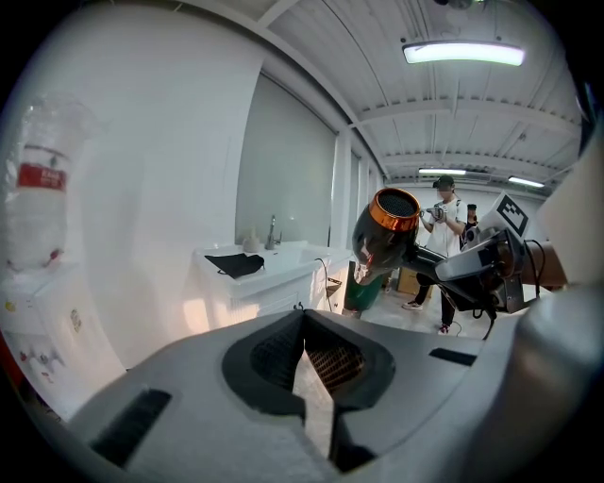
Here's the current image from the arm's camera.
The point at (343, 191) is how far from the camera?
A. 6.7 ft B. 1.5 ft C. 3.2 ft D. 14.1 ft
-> A. 6.7 ft
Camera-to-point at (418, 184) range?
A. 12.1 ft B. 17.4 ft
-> A. 12.1 ft
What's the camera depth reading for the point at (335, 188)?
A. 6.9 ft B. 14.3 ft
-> A. 6.9 ft
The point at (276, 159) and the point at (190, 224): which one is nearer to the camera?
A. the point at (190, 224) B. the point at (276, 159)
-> A. the point at (190, 224)
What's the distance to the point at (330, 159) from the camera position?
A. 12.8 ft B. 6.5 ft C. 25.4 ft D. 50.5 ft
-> B. 6.5 ft
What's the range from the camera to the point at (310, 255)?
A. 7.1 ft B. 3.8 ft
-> B. 3.8 ft
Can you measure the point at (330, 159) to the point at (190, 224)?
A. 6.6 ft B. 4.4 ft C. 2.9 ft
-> A. 6.6 ft
